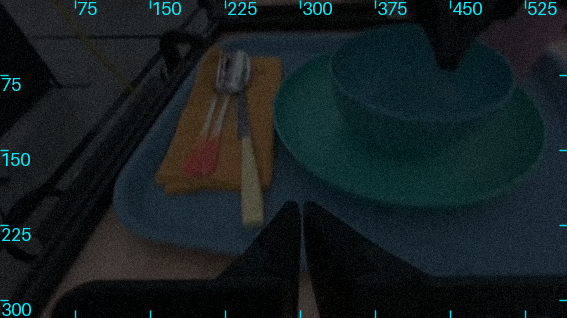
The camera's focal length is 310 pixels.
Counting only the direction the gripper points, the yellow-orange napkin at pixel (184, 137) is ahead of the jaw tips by 0.225m.
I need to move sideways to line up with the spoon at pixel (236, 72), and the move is 0.053m left.
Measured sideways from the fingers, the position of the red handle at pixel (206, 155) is 0.076m left.
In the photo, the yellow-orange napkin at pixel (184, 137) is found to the left of the gripper.
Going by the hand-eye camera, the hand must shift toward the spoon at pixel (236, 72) up.
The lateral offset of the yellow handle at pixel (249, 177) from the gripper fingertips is 0.028m left.
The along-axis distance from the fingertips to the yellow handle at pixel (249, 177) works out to 0.162m.
